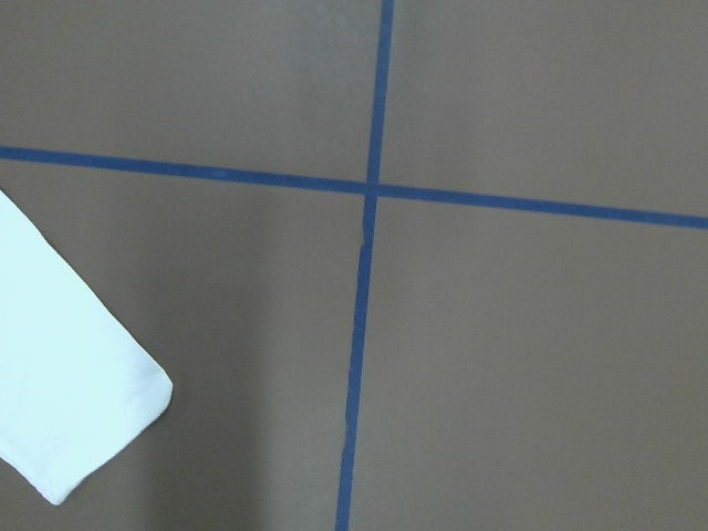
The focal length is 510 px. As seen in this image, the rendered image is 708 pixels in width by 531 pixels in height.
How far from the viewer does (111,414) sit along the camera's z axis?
1.277ft

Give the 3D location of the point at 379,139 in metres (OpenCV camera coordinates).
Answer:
(0.020, -0.100, 0.412)

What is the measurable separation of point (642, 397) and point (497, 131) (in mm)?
246

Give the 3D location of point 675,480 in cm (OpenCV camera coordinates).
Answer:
(25.9, 17.6, 41.2)

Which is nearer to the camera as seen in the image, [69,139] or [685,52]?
[69,139]

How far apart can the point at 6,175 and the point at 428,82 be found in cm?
34.1

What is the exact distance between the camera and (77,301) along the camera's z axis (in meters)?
0.394

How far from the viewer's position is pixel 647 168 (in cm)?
42.3

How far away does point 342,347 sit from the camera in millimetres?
403

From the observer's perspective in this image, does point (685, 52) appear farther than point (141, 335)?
Yes

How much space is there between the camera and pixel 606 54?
42.5 centimetres

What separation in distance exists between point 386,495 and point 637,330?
0.242m

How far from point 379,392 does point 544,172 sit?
0.223 meters

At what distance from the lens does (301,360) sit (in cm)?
40.1

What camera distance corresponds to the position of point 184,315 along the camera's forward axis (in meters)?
0.398

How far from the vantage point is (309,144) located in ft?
1.343

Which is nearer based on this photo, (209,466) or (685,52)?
(209,466)
